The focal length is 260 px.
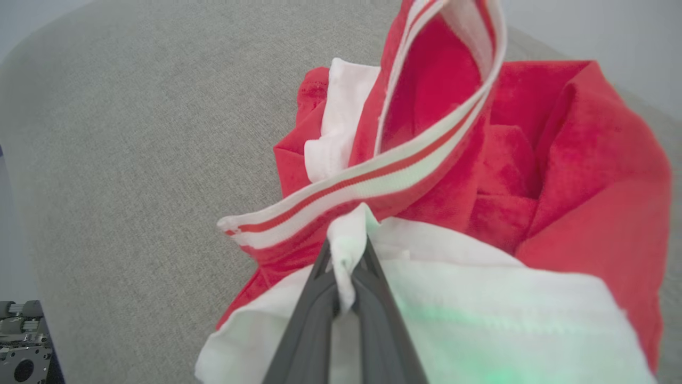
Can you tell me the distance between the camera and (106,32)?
26.3 centimetres

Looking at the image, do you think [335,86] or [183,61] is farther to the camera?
[183,61]

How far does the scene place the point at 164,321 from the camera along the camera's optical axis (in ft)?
0.45

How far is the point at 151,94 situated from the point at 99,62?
0.294 feet

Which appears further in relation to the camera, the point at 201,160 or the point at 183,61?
the point at 183,61

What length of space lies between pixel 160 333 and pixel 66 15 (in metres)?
0.40

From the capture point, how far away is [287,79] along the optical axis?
21.3cm

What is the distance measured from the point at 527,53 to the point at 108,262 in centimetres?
35.9

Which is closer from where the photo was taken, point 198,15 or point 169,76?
point 169,76

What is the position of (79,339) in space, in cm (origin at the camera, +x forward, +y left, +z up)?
(14.9, 15.7, -8.9)

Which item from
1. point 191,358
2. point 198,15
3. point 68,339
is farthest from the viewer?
point 198,15

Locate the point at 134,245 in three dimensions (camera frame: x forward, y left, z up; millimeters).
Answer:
(156, 125, -33)

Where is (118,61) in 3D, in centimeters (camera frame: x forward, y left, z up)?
(23.8, 20.9, 12.3)

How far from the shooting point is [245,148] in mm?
181

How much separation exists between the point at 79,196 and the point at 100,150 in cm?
3.7

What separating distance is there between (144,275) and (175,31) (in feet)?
0.78

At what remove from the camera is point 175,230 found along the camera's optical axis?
0.16m

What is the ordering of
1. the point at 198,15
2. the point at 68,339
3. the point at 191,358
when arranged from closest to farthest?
the point at 191,358
the point at 68,339
the point at 198,15

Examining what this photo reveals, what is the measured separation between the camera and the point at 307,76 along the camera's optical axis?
0.19 meters

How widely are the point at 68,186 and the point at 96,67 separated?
13.0cm

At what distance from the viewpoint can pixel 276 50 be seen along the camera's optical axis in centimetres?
23.2

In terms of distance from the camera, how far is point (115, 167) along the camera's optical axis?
0.601 ft

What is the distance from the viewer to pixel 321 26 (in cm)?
25.3
